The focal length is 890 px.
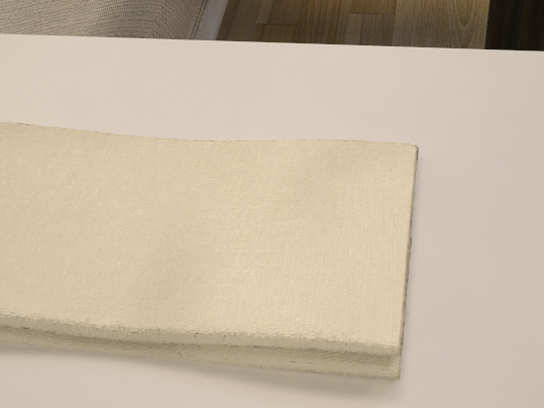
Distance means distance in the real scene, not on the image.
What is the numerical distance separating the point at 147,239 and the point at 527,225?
0.63 ft

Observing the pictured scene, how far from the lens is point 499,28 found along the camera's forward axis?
1.29m

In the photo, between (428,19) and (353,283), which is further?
(428,19)

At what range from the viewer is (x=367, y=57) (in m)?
0.55

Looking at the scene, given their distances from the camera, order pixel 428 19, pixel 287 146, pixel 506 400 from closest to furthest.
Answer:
pixel 506 400
pixel 287 146
pixel 428 19

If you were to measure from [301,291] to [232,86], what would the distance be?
18 centimetres

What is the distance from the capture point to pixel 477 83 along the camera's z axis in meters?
0.53

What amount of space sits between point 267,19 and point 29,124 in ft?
4.41

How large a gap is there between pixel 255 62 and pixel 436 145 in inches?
5.2

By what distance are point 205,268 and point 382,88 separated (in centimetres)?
17

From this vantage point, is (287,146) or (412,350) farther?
(287,146)

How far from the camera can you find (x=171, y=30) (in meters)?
1.02

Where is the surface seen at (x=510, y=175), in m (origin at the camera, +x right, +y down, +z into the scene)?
(0.13, -0.02, 0.48)

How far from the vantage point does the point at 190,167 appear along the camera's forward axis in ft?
1.62

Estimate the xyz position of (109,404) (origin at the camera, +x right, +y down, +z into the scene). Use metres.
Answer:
(-0.07, 0.09, 0.41)

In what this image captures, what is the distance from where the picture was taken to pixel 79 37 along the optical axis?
0.59 meters

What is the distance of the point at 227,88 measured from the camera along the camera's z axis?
0.54 meters

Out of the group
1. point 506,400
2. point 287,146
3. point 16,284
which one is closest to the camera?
point 506,400

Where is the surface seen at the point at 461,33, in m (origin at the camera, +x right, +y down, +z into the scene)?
(0.37, -0.33, 1.74)

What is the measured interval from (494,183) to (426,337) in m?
0.10

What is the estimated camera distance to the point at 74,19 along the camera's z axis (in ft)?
3.42

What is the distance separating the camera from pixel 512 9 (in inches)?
49.4

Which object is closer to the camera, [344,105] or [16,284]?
[16,284]
